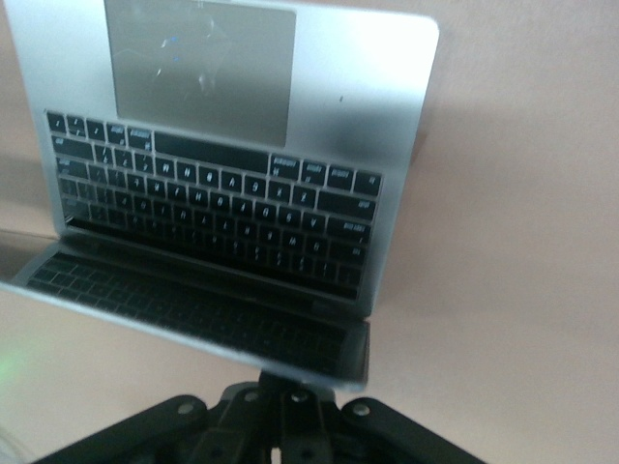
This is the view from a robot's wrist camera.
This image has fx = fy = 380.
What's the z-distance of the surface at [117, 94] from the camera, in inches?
about 10.6 in
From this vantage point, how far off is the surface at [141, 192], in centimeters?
about 30.1 cm
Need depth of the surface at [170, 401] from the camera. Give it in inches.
about 4.4 in
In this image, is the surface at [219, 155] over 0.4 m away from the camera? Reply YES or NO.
NO
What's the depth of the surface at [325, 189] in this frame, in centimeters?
about 25.9 cm
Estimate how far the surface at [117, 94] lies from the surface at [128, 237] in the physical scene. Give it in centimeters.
about 12.0 cm
